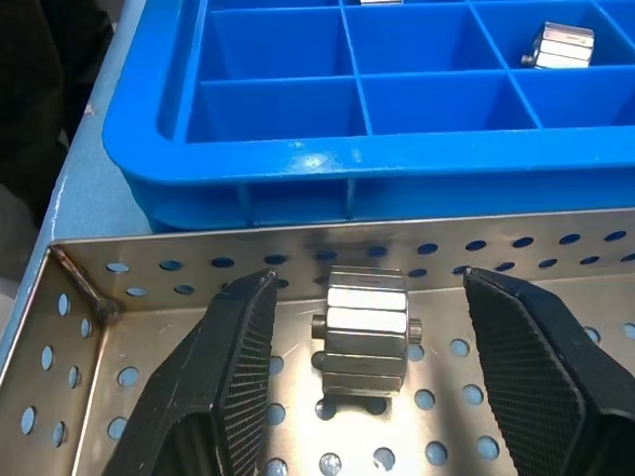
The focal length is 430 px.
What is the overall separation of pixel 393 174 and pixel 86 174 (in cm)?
13.5

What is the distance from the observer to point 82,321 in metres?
0.125

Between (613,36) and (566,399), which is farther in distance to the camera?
(613,36)

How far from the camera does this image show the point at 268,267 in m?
0.126

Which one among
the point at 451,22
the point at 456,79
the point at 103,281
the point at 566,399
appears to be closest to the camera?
the point at 566,399

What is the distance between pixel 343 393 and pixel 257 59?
14.2cm

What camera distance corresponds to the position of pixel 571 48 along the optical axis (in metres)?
0.173

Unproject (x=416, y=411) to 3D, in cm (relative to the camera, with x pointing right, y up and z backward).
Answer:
(2.8, -5.0, -12.2)

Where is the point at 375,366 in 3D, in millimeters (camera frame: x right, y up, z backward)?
(15, -34, -114)

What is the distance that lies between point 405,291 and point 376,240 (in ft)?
0.054

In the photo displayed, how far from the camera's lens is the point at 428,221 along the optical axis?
0.375 ft

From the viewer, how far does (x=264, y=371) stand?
89 mm

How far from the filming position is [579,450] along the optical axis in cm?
6.1

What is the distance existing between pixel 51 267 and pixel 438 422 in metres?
0.113

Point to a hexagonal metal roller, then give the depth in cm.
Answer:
(366, 327), 11.0 cm

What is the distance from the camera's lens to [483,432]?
11.9 centimetres

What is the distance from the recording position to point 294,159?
0.333 ft
